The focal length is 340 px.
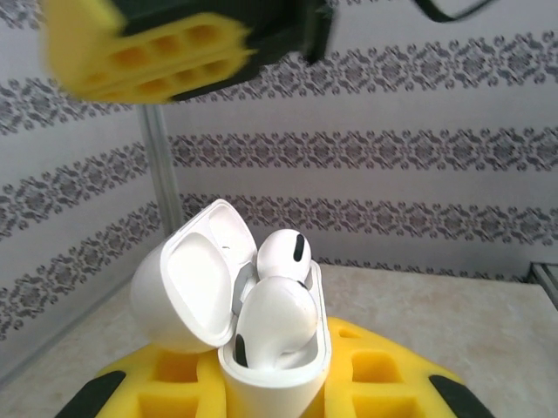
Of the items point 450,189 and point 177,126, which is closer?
point 450,189

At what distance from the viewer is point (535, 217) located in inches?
22.40

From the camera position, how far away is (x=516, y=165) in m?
0.548

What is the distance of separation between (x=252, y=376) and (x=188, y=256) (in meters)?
0.026

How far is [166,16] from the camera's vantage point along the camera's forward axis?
91 mm

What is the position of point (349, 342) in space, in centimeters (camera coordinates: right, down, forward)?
(1.6, 2.8, 7.4)

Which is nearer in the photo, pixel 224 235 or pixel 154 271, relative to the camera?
pixel 154 271

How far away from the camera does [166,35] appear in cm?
9.9

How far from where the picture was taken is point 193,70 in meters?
0.121

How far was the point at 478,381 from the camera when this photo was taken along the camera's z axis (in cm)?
39.5

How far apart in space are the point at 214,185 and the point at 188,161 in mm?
77

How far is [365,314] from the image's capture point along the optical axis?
0.517 metres

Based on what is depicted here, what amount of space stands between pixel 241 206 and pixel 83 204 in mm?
306

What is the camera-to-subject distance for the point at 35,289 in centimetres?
51.7

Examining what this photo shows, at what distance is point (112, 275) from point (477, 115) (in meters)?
0.704

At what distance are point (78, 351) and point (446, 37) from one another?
71.8 centimetres

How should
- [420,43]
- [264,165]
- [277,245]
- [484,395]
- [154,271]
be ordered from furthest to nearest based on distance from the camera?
[264,165] > [420,43] > [484,395] > [277,245] > [154,271]

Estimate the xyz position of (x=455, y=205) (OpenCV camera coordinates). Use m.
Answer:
(0.323, -0.011, 0.604)

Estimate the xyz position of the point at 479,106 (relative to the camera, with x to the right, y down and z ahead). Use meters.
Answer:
(0.324, -0.165, 0.533)

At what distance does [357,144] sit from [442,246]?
25.0 cm

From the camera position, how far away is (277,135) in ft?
2.166

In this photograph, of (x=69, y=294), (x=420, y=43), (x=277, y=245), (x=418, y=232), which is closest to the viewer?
(x=277, y=245)

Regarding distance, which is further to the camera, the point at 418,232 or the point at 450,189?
the point at 418,232
